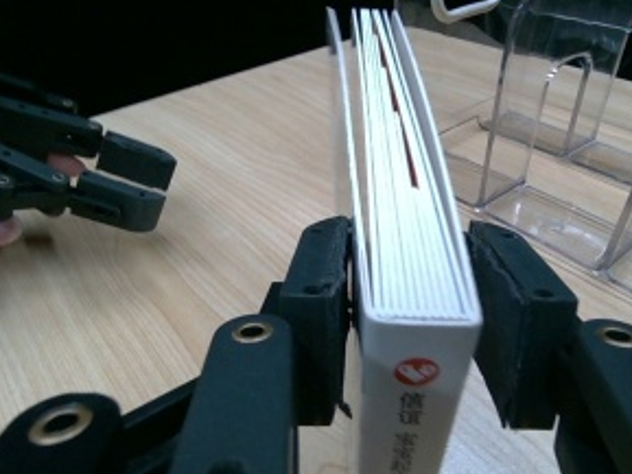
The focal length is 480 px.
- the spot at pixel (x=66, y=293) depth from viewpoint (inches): 11
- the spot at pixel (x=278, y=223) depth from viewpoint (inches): 12
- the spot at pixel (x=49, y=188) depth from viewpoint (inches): 9
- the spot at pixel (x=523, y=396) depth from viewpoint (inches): 3
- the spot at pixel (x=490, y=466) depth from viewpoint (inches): 7
